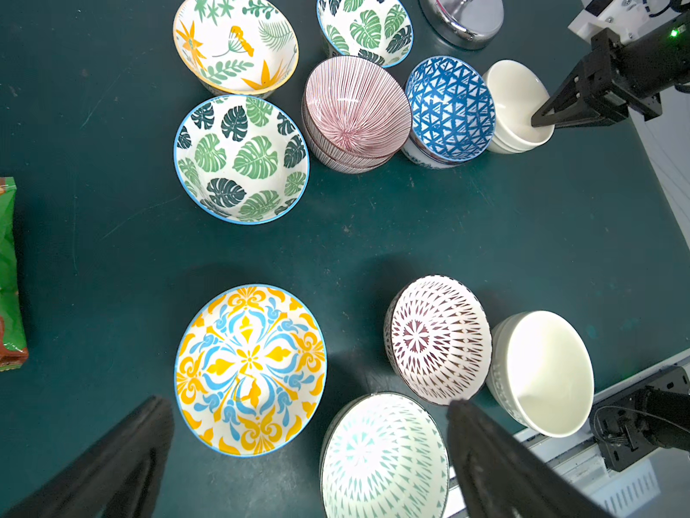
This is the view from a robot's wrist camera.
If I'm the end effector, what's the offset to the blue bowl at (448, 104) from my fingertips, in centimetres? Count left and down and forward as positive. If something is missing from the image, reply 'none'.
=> -17.5, -7.7, 34.0
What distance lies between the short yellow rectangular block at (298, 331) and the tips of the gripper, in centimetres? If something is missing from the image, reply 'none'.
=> none
